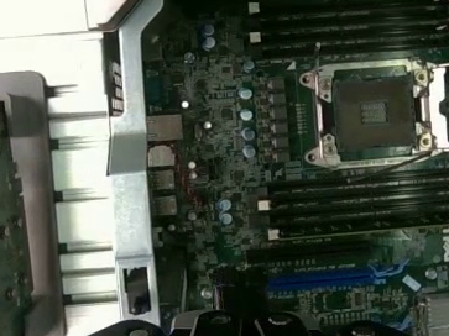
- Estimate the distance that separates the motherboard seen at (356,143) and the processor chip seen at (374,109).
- About 28 millimeters.
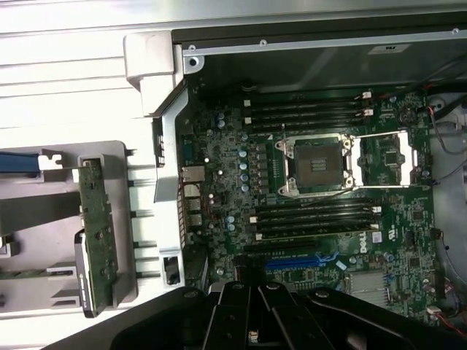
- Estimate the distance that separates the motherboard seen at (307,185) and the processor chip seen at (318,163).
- About 30 millimeters.
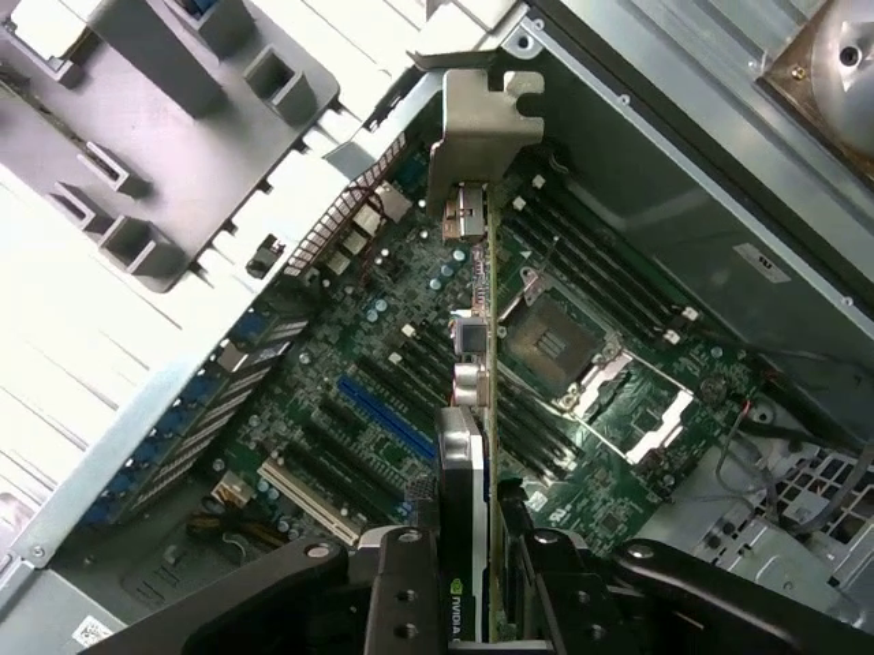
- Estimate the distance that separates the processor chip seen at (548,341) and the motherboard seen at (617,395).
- About 65 millimeters.
